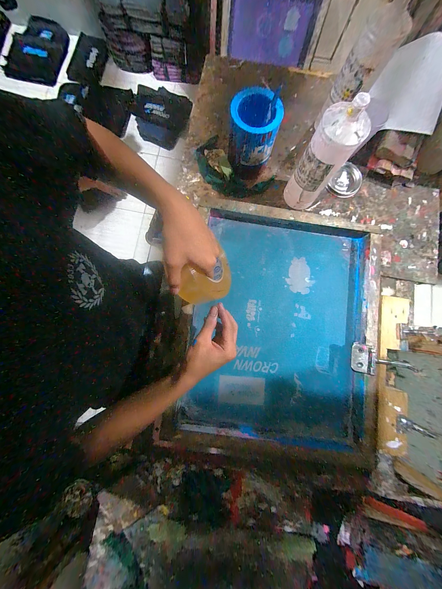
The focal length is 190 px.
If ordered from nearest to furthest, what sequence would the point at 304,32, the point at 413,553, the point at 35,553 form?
the point at 413,553
the point at 35,553
the point at 304,32

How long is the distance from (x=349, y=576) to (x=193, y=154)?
3.468ft

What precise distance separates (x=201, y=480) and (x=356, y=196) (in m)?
0.792

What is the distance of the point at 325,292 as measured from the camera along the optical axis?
488 mm

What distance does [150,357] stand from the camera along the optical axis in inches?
16.70

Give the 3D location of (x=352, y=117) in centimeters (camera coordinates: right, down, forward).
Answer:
(21.1, -28.5, 31.2)

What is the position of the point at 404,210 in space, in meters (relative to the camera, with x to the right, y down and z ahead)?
(0.496, -0.227, 0.527)

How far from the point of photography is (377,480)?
1.436 feet

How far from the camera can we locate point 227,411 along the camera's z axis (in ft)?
1.447

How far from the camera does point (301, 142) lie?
1.818 ft

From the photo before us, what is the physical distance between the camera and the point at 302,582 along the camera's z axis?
0.404 metres

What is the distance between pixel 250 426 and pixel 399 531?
1.038 feet

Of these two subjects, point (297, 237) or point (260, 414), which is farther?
point (297, 237)

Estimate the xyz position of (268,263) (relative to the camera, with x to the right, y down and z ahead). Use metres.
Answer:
(0.122, -0.078, 0.500)

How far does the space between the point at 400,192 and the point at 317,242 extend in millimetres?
280

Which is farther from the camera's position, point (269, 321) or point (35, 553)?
point (35, 553)

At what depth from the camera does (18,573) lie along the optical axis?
0.514 meters

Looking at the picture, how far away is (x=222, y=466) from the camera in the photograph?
42.9 cm

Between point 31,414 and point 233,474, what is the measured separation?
1.313 feet

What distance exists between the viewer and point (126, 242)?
44.14 inches

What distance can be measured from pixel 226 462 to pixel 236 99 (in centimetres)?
77.3

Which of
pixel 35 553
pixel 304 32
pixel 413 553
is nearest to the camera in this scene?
pixel 413 553
